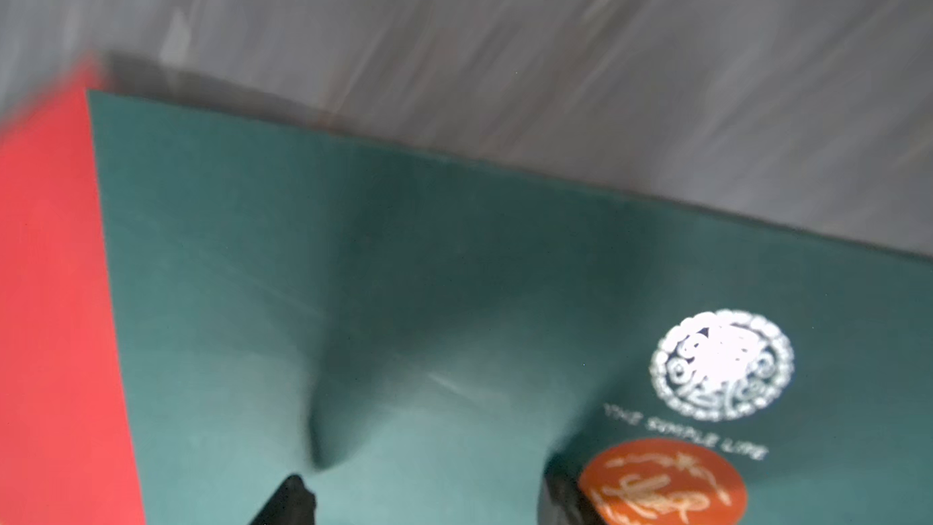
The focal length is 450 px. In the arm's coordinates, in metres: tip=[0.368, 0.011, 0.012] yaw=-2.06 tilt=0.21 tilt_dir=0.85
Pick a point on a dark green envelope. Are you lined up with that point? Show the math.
Dark green envelope: pixel (441, 288)
Spot straight below the gripper: (444, 473)
Error right in the picture ≈ -0.002 m
Error up in the picture ≈ 0.043 m
Picture right, in the arm's axes = (cos(yaw), sin(yaw)) = (cos(-2.06), sin(-2.06)) = (-0.470, -0.883)
Picture up, in the arm's axes = (-sin(yaw), cos(yaw)) = (0.883, -0.470)
Move = error right * picture right + error up * picture up = -0.002 * (-0.470, -0.883) + 0.043 * (0.883, -0.470) = (0.039, -0.018) m
New position = tip + move = (0.368, 0.011) + (0.039, -0.018) = (0.407, -0.007) m
Length of the move = sqrt(0.039^2 + (-0.018)^2) = 0.043 m
Lined up (within 0.02 m)? 0.043 >= 0.02, so no
